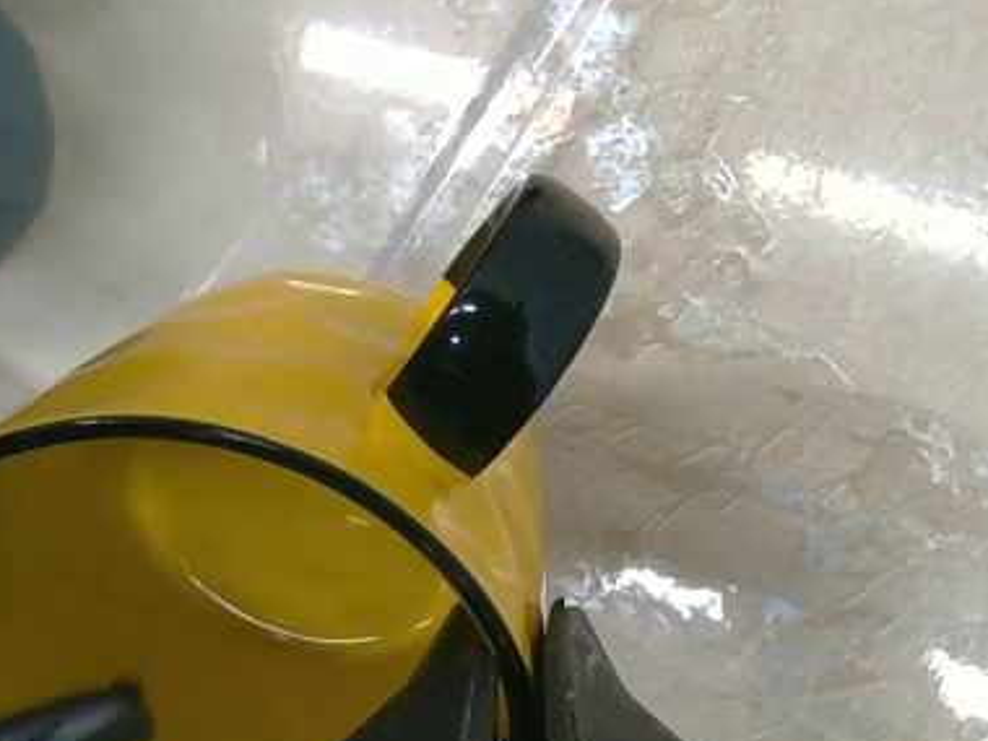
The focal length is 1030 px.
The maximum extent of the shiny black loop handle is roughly 0.033 metres.
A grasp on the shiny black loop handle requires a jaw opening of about 0.015 metres.
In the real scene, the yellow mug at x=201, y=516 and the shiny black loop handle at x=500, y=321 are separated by 0.090 metres, point to point.
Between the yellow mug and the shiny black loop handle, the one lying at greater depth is the yellow mug.
